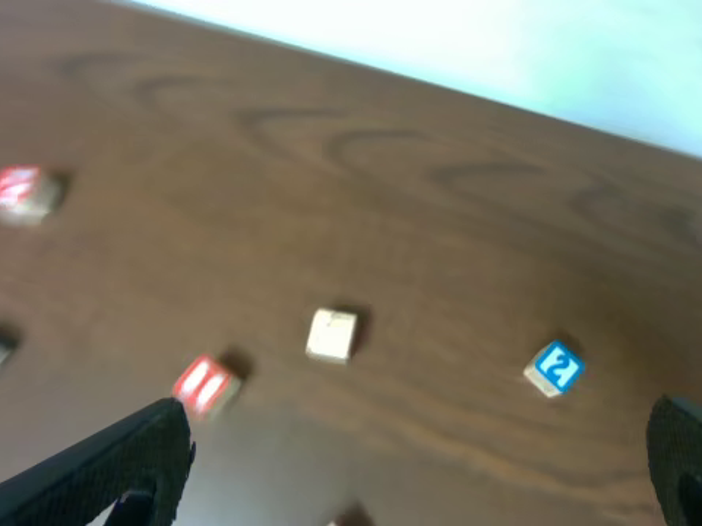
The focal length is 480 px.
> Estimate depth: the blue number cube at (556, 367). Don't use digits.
thirty-six centimetres
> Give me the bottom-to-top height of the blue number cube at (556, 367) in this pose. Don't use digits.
three centimetres
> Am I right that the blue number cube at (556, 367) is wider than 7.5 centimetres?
no
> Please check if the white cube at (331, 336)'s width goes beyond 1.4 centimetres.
yes
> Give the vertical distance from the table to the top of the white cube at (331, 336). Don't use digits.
three centimetres
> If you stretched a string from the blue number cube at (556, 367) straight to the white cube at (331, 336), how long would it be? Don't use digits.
seventeen centimetres
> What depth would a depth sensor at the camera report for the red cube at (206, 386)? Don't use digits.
thirty-four centimetres
